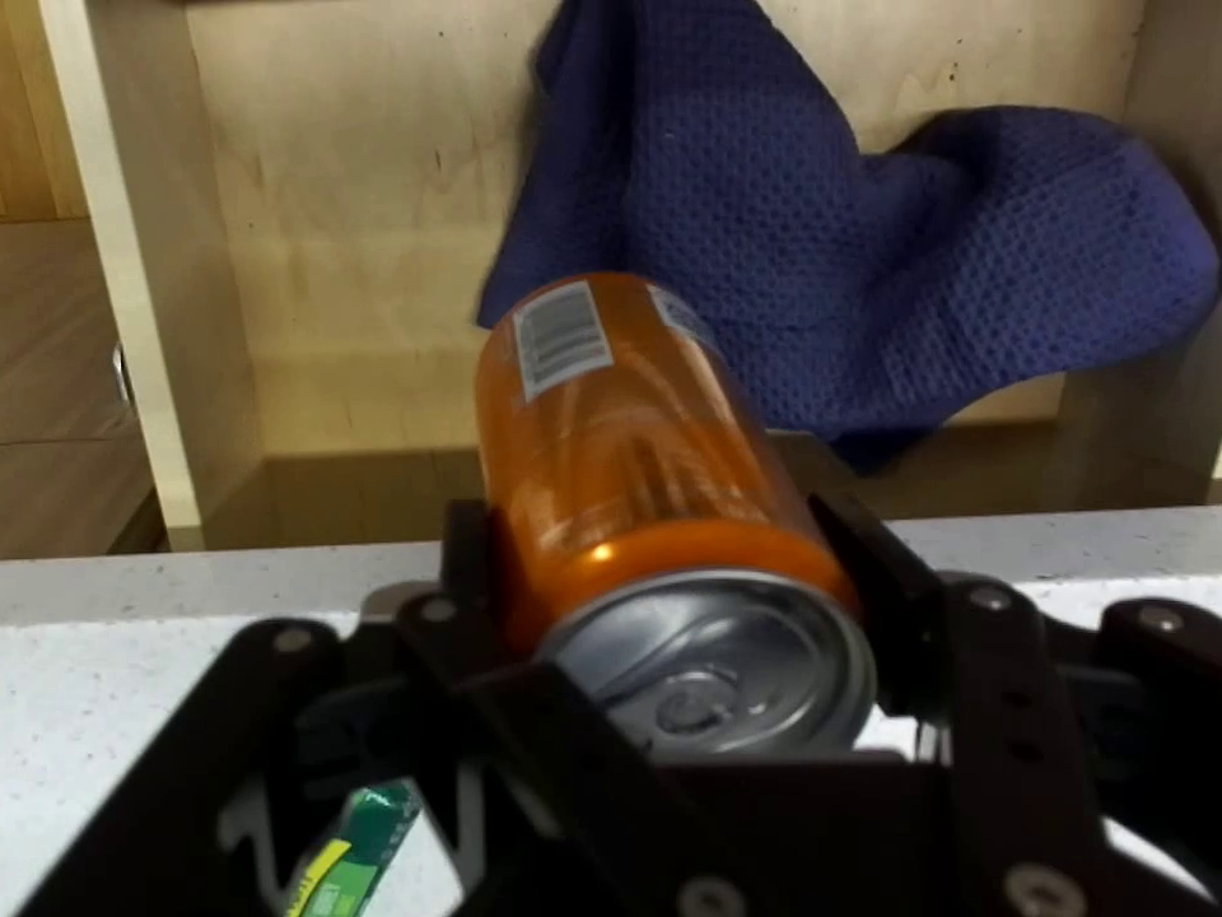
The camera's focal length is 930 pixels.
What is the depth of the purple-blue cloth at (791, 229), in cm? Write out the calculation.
Physical size ≈ 21.8 cm
Opposite edges: (533, 142), (1149, 351)
Size in the image = √((1149 − 533)² + (351 − 142)²) = 650 px
Distance = focal length × physical size ÷ size in the image = 930 × 21.8 ÷ 650 = 31.2 cm
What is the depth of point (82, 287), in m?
0.738
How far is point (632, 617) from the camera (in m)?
0.133
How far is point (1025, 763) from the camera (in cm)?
8.8
